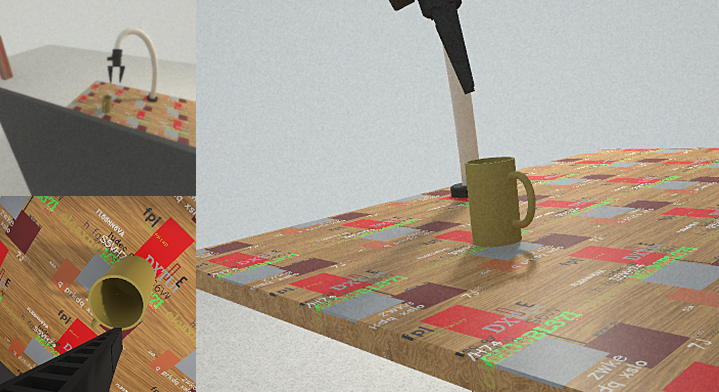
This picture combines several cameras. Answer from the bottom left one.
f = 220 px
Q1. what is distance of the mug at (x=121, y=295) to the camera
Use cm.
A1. Estimated at 34.6 cm.

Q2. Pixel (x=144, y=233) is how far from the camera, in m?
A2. I'd say 0.317 m.

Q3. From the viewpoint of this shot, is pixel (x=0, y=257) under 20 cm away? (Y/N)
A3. N

